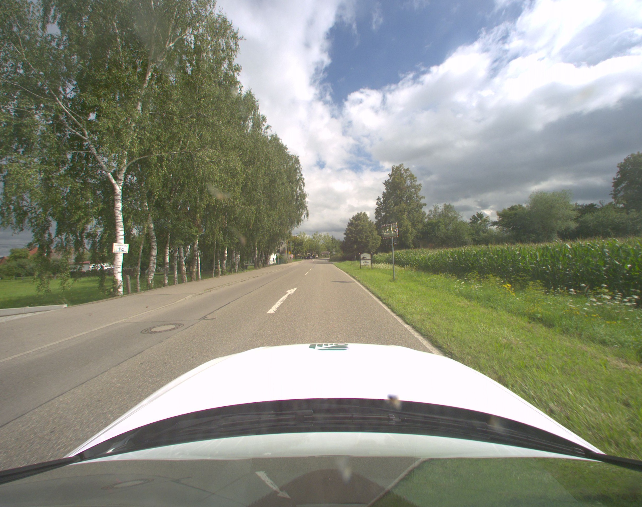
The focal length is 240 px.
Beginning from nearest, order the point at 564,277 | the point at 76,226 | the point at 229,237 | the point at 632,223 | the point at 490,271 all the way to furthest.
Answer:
the point at 564,277, the point at 76,226, the point at 490,271, the point at 229,237, the point at 632,223

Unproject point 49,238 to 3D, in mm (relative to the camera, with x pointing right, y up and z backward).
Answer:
(-10951, 535, -9545)

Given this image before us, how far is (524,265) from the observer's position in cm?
1019

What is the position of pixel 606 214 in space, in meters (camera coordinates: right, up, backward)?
(54.24, 7.13, -46.34)

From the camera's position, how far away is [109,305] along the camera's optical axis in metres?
7.63

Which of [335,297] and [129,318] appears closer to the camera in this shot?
[129,318]

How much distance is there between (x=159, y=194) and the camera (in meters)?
12.1

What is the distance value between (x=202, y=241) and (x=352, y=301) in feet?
40.4

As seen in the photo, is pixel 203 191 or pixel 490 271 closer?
pixel 203 191

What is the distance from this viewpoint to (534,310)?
553 cm

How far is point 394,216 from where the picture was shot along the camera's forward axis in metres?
54.7

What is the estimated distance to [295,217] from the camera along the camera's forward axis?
101ft

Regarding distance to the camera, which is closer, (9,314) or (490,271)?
(9,314)

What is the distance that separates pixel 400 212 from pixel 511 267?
164ft

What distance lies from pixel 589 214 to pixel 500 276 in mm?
60862

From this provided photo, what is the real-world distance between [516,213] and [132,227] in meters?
68.7

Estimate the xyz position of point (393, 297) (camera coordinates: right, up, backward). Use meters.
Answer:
(2.16, -1.42, -7.64)

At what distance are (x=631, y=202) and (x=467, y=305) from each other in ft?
239

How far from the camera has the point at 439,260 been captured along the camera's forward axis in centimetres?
1771

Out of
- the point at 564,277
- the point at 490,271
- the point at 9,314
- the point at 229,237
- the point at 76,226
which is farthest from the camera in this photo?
the point at 229,237

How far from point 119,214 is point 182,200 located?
2869mm

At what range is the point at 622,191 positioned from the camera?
53.4 meters

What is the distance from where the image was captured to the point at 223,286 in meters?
12.2
